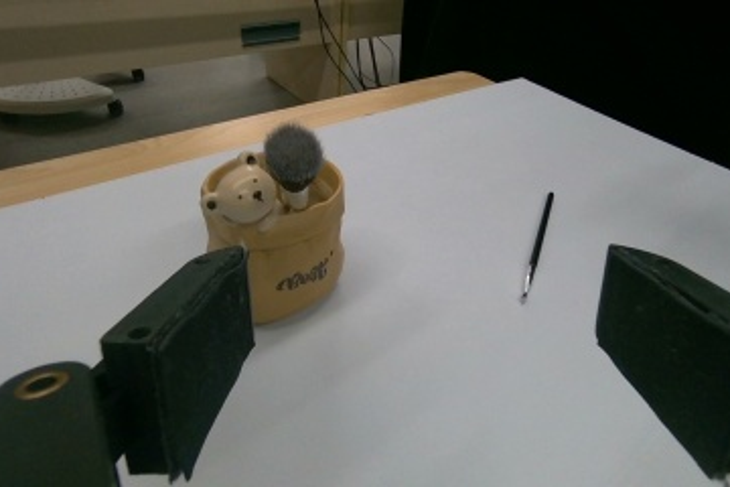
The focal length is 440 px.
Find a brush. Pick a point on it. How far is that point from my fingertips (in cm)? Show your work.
Where the fingertips would meet: at (417, 272), depth ~ 11.4 cm
Brush: at (295, 159), depth ~ 17.1 cm
Ahead = object depth - fingertip depth = 17.1 - 11.4 = 5.7 cm
Right of the fingertips ~ -4.3 cm
Down from the fingertips ~ -4.0 cm
Total distance = sqrt(ahead**2 + right**2 + down**2) = sqrt(5.7**2 + (-4.3)**2 + (-4.0)**2) = 8.2 cm
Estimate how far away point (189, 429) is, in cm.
7.1
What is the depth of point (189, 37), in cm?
131.0
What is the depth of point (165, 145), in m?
0.447
